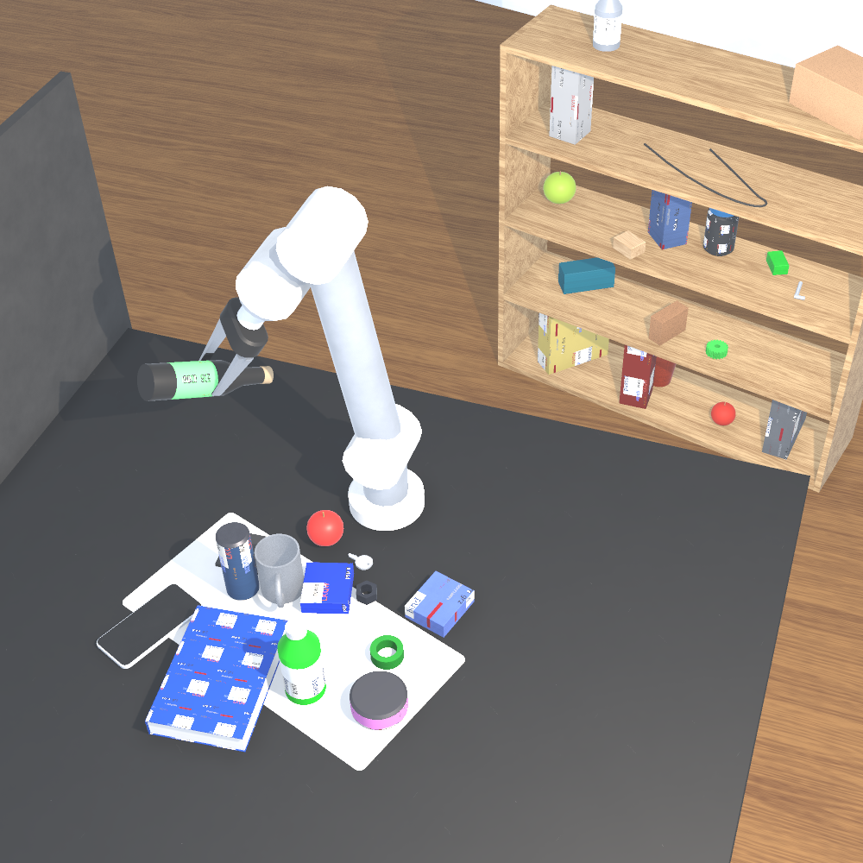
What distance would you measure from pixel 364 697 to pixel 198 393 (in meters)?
0.581

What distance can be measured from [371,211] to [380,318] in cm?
52.9

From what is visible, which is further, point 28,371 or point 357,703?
point 28,371

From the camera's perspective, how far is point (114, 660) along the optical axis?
2.002m

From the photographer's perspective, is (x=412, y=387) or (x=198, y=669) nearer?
(x=198, y=669)

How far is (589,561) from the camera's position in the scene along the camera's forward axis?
6.973 ft

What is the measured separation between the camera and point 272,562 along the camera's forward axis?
6.905 feet

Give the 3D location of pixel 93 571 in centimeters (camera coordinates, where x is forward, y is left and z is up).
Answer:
(214.1, 55.2, -22.9)

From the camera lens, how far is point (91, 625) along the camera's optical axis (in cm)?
206.0

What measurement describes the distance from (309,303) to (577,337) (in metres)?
0.801

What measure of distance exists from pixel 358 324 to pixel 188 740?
65.5 centimetres

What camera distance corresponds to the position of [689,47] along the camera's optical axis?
2827mm

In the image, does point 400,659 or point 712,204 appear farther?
point 712,204

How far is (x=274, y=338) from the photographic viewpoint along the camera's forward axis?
11.820 ft

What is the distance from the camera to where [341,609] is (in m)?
2.053

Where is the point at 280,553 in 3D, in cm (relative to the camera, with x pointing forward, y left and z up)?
(209.7, 24.1, -19.5)

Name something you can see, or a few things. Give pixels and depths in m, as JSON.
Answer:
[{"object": "box", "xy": [439, 603], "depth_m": 2.034}, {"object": "bottle", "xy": [193, 379], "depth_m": 2.122}]

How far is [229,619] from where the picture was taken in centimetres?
201.8
